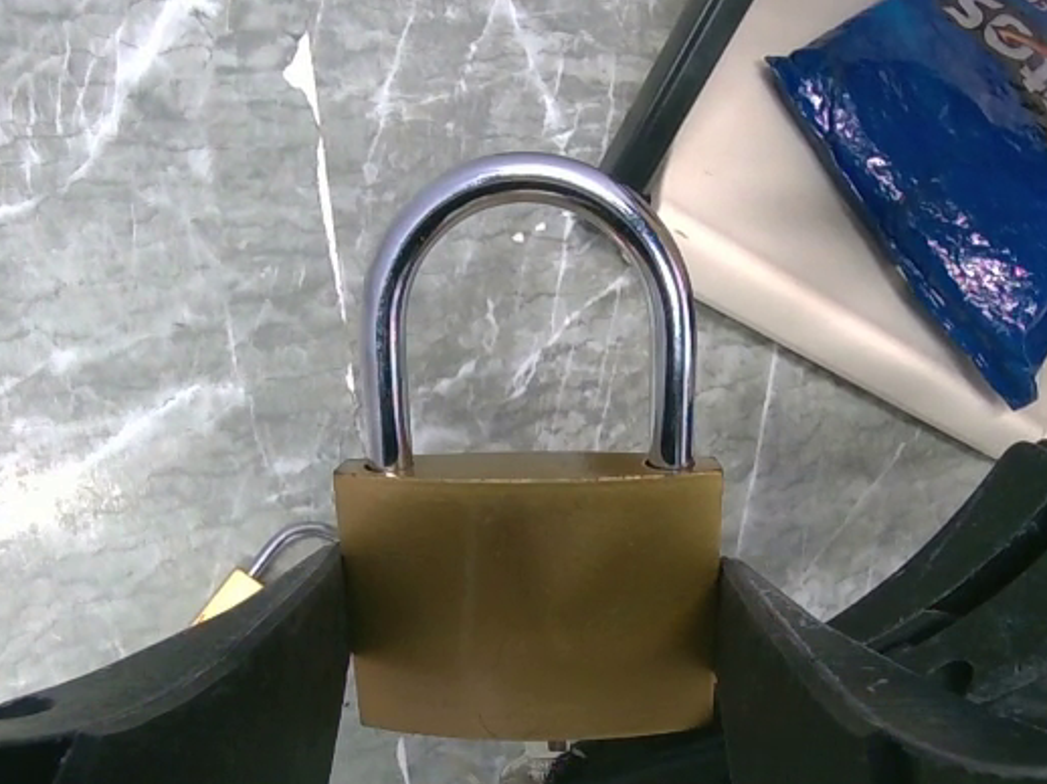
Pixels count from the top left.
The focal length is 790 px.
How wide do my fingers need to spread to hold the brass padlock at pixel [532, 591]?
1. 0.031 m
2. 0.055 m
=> 2
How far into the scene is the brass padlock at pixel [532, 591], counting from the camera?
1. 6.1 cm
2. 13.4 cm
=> 2
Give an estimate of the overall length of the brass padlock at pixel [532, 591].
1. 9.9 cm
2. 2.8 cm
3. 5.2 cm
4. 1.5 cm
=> 1
